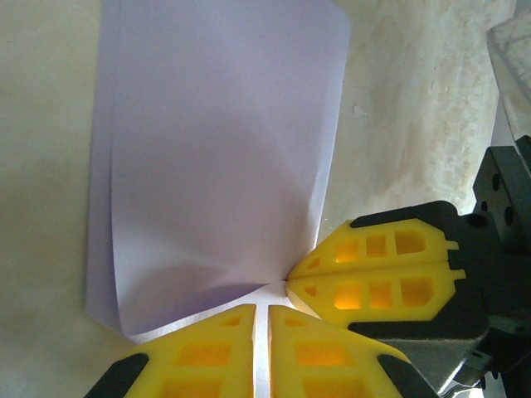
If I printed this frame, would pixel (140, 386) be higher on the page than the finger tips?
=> no
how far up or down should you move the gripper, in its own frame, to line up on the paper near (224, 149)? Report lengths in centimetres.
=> up 4.2
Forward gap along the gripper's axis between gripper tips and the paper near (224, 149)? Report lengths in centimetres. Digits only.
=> 2.7
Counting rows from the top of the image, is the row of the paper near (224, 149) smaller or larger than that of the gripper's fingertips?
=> smaller
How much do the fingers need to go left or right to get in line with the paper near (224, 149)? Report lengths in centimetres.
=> left 1.2
